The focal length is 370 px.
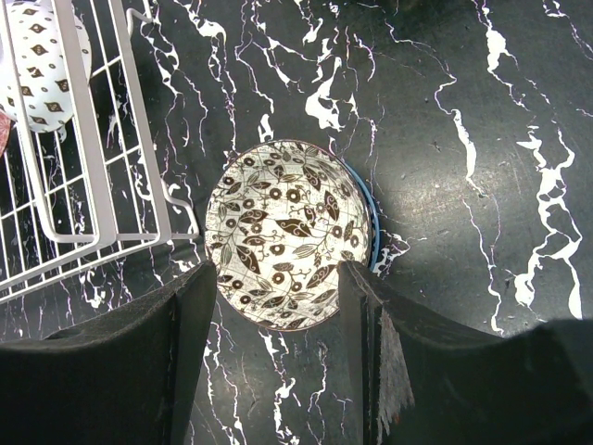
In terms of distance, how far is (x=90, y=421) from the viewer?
0.06 metres

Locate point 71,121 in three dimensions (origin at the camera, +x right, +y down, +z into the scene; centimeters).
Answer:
(-25.2, -11.6, 40.3)

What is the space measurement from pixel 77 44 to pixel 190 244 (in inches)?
6.96

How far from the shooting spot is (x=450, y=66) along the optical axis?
0.834 feet

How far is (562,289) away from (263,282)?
0.19 m

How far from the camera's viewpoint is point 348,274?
0.420 feet

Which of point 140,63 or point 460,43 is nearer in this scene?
point 460,43

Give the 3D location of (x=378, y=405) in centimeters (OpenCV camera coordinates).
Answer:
(2.0, 4.4, 8.8)

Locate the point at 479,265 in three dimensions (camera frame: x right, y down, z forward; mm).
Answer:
(123, 27, 245)

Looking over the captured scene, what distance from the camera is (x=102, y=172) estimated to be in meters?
0.24

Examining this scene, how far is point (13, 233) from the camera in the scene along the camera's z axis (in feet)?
1.44

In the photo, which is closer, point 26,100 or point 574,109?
point 574,109

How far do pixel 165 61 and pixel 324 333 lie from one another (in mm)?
295

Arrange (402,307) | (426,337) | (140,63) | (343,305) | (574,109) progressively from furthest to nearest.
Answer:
(140,63), (574,109), (343,305), (402,307), (426,337)

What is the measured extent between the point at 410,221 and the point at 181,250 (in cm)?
20.8

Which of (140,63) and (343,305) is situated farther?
(140,63)

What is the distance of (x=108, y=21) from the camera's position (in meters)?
0.38

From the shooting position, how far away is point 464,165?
0.25 m

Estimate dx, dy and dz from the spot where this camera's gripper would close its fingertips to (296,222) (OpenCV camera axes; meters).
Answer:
(0.008, -0.020, 0.119)

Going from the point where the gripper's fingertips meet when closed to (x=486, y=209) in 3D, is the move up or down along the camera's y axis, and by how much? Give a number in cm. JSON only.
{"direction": "up", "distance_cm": 2.8}

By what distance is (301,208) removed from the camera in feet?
0.87

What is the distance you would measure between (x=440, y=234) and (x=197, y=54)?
268 mm

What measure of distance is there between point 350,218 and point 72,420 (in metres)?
0.20

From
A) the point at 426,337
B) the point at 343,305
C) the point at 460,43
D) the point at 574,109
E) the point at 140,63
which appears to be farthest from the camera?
the point at 140,63

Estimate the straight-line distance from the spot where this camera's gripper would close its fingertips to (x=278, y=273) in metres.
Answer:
0.12

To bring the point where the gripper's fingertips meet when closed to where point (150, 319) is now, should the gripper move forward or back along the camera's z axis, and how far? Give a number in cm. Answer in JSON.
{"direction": "back", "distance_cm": 6.6}

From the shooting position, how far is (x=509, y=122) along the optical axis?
9.45 inches
